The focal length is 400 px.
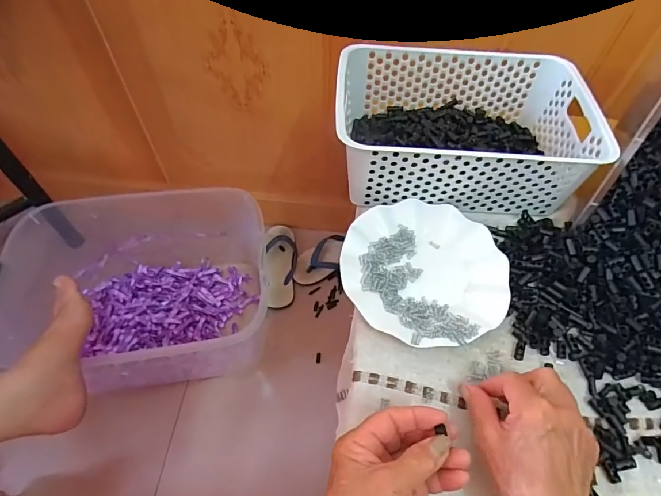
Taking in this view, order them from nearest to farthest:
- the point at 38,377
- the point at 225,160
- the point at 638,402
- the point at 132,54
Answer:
the point at 638,402 → the point at 38,377 → the point at 132,54 → the point at 225,160

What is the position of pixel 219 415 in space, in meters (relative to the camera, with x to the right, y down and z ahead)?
(-0.222, 0.337, 0.812)

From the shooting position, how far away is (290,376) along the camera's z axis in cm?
88.8

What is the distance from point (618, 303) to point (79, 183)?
119.1cm

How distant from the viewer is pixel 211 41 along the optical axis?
68.8 cm

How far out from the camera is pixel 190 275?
0.961m

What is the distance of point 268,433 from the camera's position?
828 millimetres

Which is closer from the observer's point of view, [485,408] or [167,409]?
[485,408]

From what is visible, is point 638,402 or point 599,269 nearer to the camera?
point 638,402

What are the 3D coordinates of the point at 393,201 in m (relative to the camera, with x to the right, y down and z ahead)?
(0.079, -0.058, 0.493)

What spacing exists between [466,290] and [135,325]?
0.709 metres

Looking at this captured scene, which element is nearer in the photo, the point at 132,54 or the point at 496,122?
the point at 496,122

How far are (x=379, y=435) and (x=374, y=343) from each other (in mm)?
111

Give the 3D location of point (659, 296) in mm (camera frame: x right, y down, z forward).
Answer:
(340, 50, 398)

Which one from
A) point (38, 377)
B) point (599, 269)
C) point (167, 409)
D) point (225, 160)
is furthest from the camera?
point (225, 160)

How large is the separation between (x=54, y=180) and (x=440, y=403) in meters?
1.053

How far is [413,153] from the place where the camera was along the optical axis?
42.5cm

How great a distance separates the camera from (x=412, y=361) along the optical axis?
0.402 m

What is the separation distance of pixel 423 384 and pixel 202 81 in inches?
25.82

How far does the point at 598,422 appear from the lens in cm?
36.9

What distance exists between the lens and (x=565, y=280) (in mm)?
425

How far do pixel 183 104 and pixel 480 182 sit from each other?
603 mm

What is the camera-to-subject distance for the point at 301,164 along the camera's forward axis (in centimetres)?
93.8
